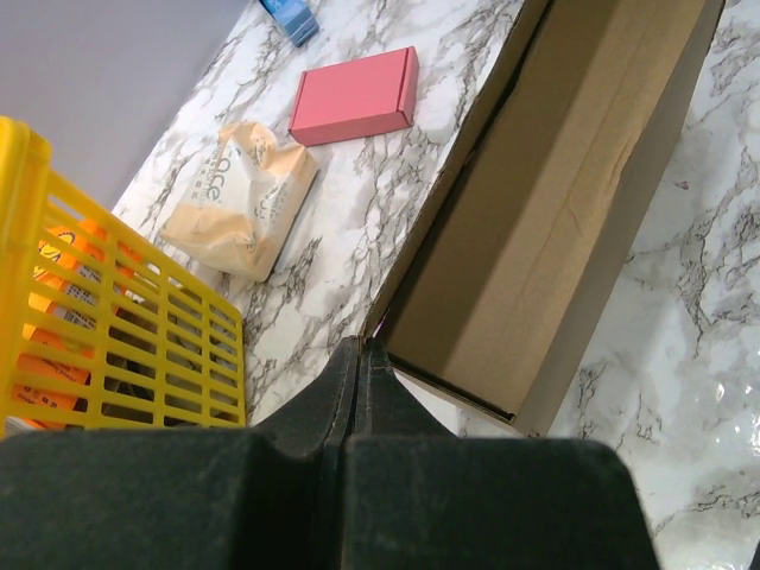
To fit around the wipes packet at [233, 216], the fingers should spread 100 millimeters.
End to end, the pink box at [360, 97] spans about 133 millimeters.
